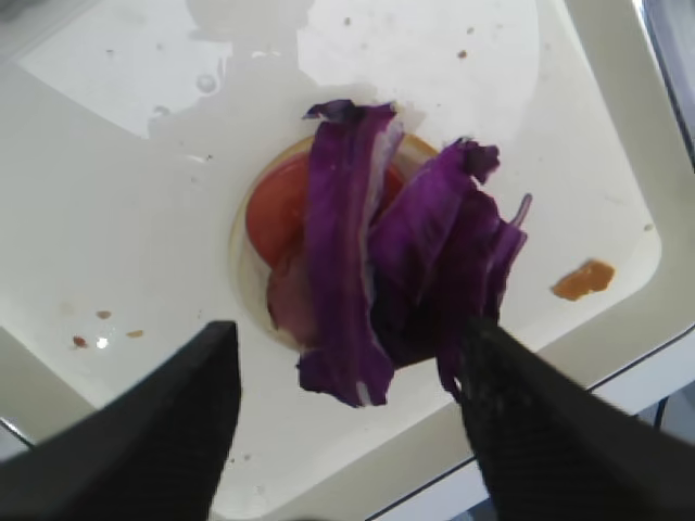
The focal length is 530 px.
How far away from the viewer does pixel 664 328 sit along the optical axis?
22.1cm

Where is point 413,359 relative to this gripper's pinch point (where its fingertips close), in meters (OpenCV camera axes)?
(0.020, 0.012, 0.050)

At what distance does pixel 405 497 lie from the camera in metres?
0.233

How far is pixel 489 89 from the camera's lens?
0.623 ft

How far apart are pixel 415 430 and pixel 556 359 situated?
7.1 cm

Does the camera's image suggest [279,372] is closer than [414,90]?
No

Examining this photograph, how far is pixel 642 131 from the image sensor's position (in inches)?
7.76

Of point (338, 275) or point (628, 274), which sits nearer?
point (338, 275)

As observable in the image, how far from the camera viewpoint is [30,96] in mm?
170

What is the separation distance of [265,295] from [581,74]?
0.139m

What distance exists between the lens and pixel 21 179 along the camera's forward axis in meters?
0.180

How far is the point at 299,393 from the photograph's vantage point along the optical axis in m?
0.231

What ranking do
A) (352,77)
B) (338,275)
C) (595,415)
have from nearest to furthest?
1. (595,415)
2. (338,275)
3. (352,77)

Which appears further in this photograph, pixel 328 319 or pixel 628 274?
pixel 628 274

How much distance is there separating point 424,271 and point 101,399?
146mm

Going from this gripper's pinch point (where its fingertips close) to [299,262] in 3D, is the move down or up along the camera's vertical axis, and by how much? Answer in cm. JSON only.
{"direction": "up", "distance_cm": 1.9}

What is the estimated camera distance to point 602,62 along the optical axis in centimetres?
18.9

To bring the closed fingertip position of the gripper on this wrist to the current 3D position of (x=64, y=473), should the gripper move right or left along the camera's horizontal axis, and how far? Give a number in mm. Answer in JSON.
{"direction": "left", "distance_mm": 34}

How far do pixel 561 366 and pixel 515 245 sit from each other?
95mm

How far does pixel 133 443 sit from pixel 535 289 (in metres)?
0.191

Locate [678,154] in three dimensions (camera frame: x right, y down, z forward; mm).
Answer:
(119, -29, 194)

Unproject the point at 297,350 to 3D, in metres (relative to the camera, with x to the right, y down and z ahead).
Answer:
(-0.020, 0.045, 0.211)

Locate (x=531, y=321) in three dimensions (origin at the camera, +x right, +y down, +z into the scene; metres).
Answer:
(0.080, 0.038, 0.234)

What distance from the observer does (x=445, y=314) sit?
164 millimetres

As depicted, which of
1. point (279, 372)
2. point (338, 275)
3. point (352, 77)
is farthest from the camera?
point (279, 372)

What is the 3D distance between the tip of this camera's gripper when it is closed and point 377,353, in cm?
4.8

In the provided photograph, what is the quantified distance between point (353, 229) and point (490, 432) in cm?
7.3
